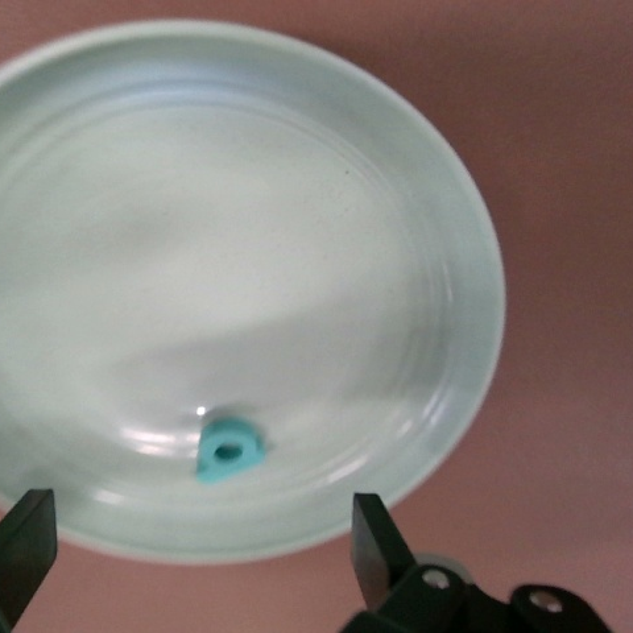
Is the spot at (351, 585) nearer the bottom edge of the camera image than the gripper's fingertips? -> Yes.
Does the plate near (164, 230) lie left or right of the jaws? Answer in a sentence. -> For alignment with the plate near (164, 230), the direction of travel is left.
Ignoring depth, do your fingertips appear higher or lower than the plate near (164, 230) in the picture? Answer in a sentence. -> In the picture, the fingertips appear lower than the plate near (164, 230).
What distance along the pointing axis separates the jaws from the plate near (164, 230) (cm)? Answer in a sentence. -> Projected onto the approach axis, the distance from the fingertips to the plate near (164, 230) comes to 1.1 centimetres.
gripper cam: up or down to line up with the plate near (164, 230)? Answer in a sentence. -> To point straight at the plate near (164, 230), the robot's hand shifts in its camera picture up.
